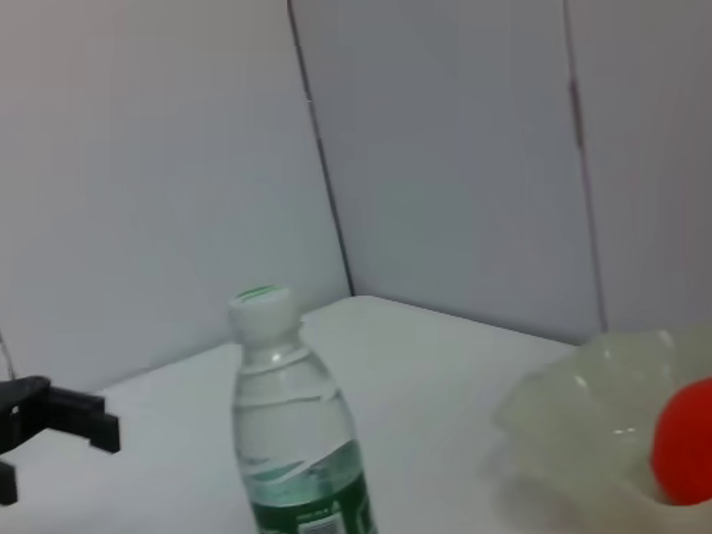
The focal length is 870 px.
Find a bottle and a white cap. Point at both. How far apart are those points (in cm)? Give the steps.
Bottle: at (297, 451), depth ~ 40.4 cm
White cap: at (263, 312), depth ~ 39.4 cm
Difference in the image plane ~ 6.6 cm
Depth difference = 40.4 - 39.4 = 1.0 cm
Total distance = sqrt(difference in the image plane**2 + depth difference**2) = sqrt(6.6**2 + 1.0**2) = 6.7 cm
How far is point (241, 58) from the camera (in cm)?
92.8
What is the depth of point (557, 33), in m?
0.635
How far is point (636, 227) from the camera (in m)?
0.638
